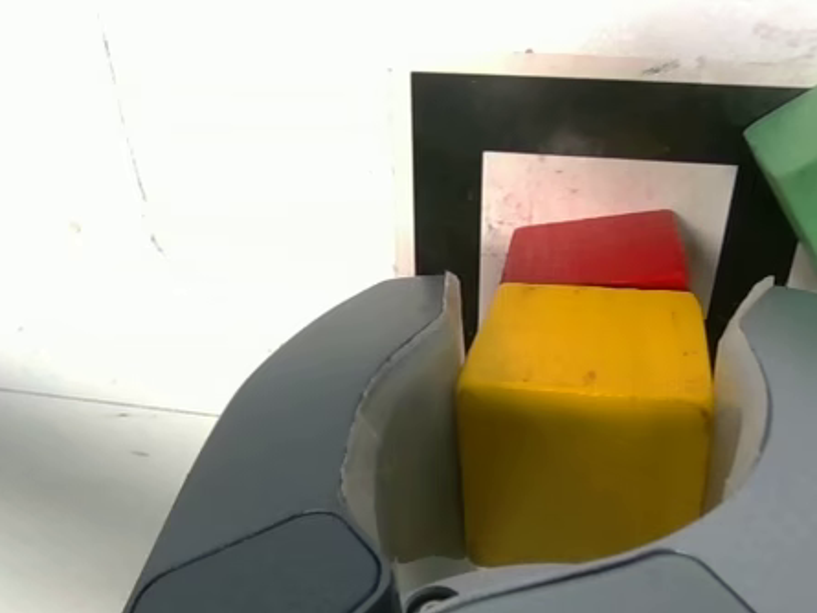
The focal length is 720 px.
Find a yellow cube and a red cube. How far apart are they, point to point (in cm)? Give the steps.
Yellow cube: at (588, 463), depth ≈ 11.4 cm
Red cube: at (625, 248), depth ≈ 16.2 cm
Difference in the image plane ≈ 4.4 cm
Depth difference = 16.2 - 11.4 = 4.8 cm
Distance = √(difference in the image plane² + depth difference²) = √(4.4² + 4.8²) = 6.5 cm
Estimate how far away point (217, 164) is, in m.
0.193
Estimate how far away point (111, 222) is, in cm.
20.7
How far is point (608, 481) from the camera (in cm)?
11.5
